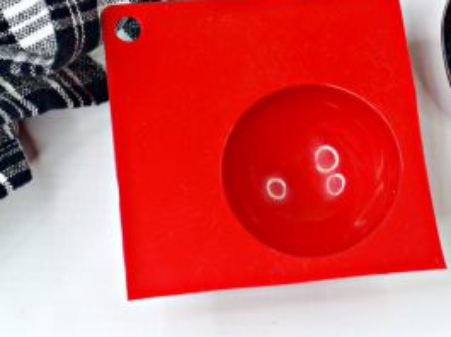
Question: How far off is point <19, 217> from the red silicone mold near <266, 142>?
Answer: 9.2cm

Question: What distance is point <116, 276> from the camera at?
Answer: 58.9cm

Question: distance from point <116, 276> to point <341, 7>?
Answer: 12.4cm

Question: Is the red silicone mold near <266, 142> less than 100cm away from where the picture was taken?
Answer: yes

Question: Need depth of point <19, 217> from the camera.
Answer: 59.7cm

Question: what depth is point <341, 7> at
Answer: 59.8cm

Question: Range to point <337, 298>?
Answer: 58.8cm

